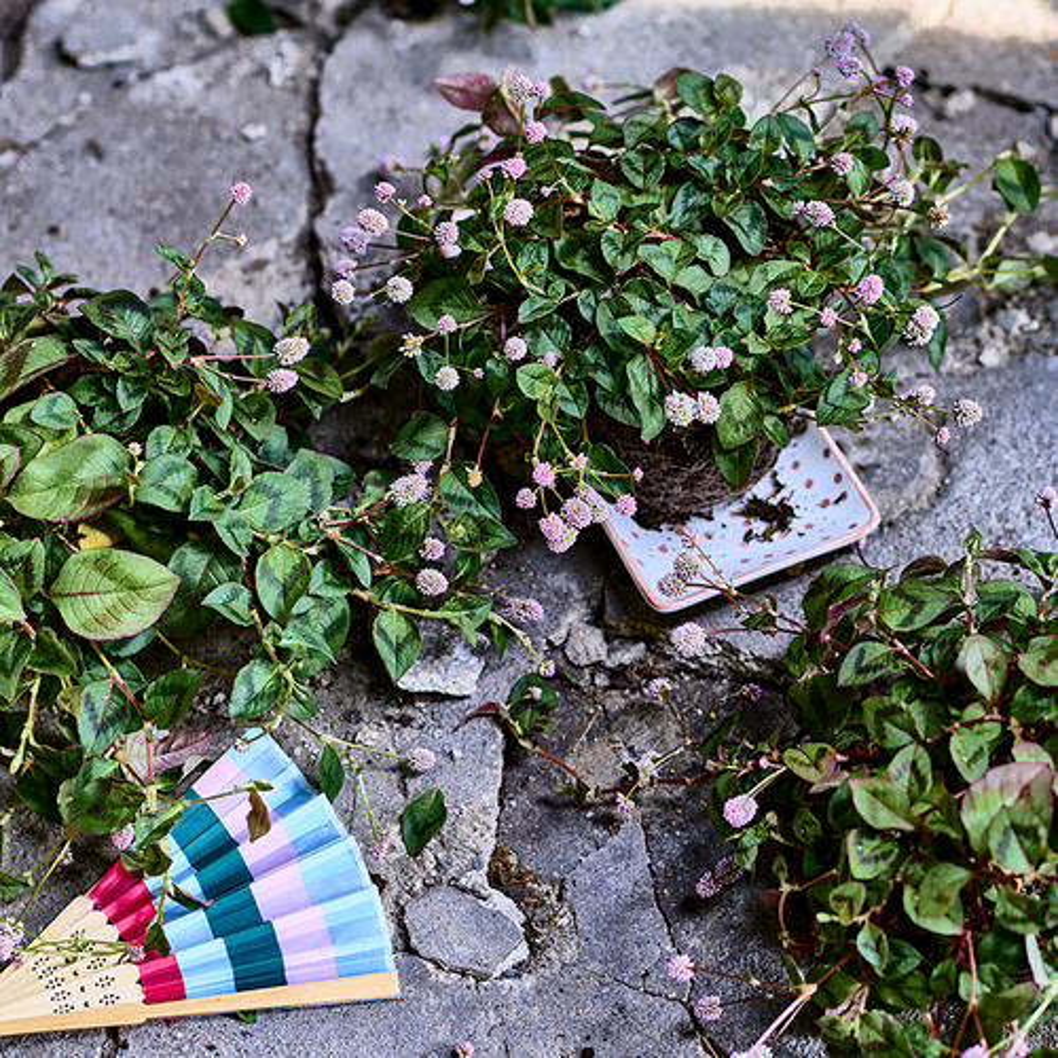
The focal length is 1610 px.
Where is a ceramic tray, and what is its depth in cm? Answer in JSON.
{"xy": [764, 534], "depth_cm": 87.5}
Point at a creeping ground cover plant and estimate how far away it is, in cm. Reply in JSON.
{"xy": [671, 280], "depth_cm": 78.2}
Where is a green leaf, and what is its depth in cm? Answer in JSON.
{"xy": [113, 593], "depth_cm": 74.0}
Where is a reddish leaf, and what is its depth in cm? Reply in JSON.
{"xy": [466, 89], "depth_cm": 85.7}
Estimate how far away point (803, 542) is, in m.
0.869
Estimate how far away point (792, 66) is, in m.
1.072
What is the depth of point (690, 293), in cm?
79.7
